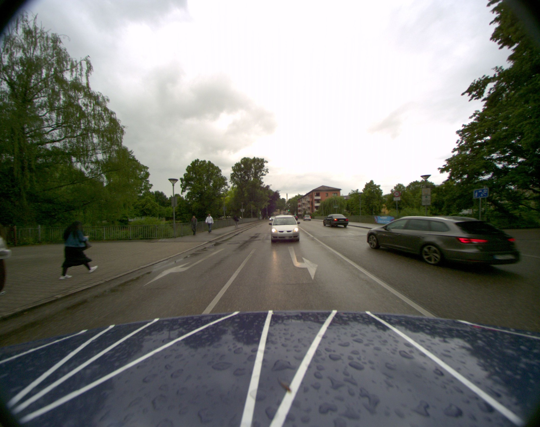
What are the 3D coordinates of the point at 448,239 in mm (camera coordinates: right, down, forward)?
(4837, 642, 5171)

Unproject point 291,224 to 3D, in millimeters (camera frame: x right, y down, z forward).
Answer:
(1283, 594, 12164)

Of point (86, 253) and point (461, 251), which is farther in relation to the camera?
point (86, 253)

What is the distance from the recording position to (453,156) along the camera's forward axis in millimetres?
19349

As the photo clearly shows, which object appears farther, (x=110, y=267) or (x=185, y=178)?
(x=185, y=178)

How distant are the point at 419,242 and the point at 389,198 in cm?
7385

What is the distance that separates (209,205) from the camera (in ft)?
205

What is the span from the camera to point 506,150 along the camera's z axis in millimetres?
18080

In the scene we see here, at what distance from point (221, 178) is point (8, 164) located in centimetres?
4526

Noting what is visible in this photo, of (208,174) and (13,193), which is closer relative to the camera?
(13,193)

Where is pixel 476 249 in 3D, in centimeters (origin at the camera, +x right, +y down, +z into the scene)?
(484, 79, 447)

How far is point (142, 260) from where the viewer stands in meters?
7.73

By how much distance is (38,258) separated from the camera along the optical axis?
806 cm

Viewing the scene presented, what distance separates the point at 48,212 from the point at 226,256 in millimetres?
21689

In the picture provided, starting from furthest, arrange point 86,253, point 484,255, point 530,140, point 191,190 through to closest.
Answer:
point 191,190 > point 530,140 > point 86,253 > point 484,255

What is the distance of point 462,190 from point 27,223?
3944 centimetres

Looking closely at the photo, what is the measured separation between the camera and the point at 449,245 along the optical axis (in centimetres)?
502

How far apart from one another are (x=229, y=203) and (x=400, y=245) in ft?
246

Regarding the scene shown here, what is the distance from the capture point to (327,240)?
454 inches

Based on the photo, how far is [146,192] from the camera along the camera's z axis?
244ft

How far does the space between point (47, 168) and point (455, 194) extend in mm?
40444

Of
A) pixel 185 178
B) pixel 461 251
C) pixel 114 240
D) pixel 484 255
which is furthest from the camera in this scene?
pixel 185 178

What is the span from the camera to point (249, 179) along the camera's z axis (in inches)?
2339
